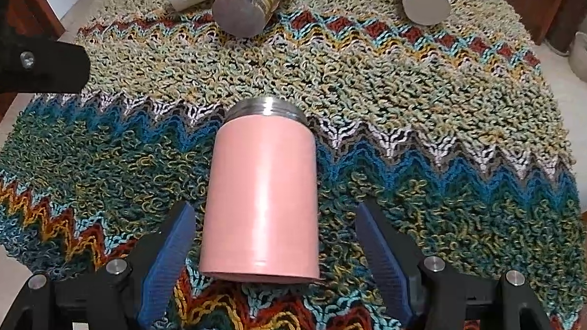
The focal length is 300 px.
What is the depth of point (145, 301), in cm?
6.0
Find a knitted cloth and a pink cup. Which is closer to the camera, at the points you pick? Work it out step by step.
Knitted cloth: at (441, 121), depth ≈ 21.7 cm
Pink cup: at (260, 236), depth ≈ 13.4 cm
Compare the depths: 13.4 < 21.7
Answer: pink cup
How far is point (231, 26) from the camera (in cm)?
28.5
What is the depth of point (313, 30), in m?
0.30
